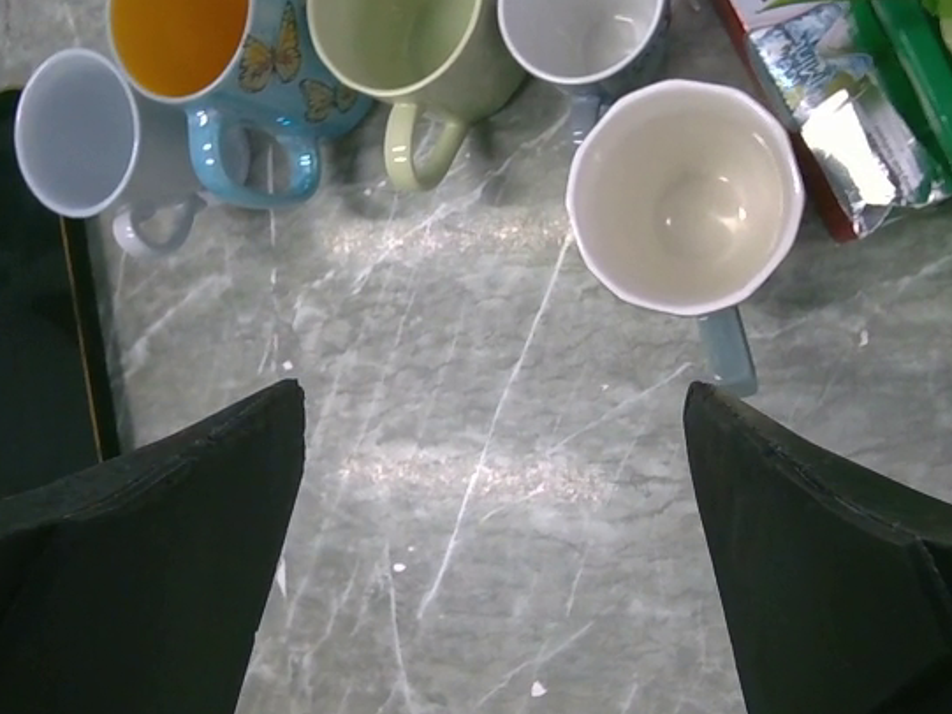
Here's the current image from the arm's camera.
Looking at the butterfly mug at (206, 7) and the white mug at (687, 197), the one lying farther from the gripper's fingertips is the butterfly mug.
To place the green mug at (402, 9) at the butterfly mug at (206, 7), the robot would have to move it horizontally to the left in the image.
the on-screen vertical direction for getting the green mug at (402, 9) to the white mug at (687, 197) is down
